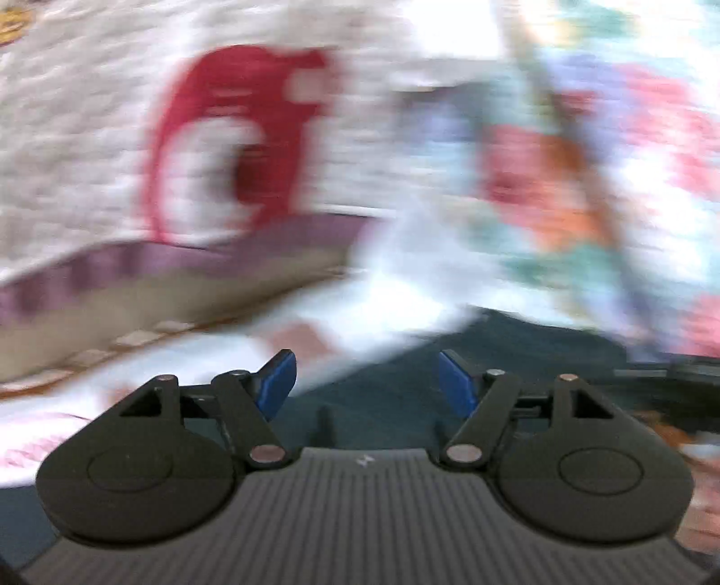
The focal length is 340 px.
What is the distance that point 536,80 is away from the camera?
32.2 centimetres

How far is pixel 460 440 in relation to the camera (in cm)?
6.7

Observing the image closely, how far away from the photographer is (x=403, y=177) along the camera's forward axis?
0.368 m

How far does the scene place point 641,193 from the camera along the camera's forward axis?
10.66 inches

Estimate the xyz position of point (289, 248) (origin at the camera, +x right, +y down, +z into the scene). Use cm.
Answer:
(-8.6, -4.6, 37.5)

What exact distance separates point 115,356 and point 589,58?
2.100 ft

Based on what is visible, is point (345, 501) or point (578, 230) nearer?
point (345, 501)

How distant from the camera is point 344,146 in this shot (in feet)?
1.134

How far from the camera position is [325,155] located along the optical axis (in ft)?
1.126

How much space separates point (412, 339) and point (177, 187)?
27.9cm

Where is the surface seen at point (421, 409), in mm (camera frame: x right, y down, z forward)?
(45, 97, 257)

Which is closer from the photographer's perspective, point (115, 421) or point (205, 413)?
point (115, 421)

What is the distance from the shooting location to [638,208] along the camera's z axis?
274mm

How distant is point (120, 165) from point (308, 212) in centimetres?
21.3

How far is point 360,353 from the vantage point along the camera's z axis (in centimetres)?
34.5

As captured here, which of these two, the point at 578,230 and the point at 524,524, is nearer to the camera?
the point at 524,524

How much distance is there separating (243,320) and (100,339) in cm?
17.5

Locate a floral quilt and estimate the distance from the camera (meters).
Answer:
(562,179), 0.364 meters
